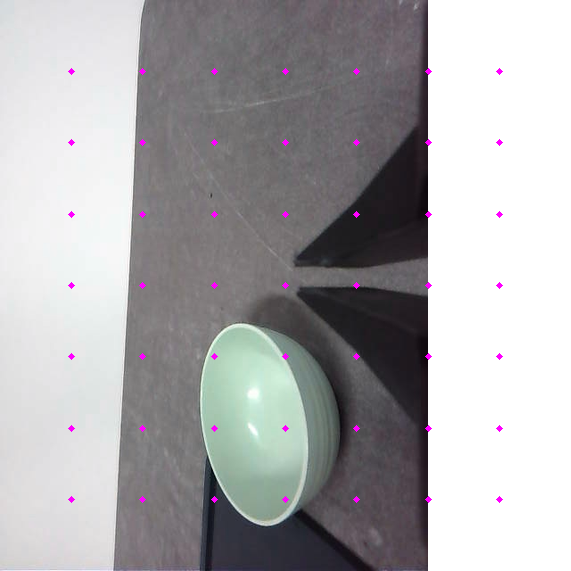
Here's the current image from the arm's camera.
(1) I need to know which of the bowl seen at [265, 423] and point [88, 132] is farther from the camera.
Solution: Point [88, 132].
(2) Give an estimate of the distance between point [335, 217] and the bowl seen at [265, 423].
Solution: Approximately 19 centimetres.
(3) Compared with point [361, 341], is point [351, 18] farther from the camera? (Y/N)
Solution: Y.
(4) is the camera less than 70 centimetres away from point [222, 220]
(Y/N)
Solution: Y.
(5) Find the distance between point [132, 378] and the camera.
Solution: Approximately 68 centimetres.
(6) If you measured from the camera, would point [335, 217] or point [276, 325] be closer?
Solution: Point [335, 217].
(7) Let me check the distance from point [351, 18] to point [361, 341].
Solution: Approximately 30 centimetres.
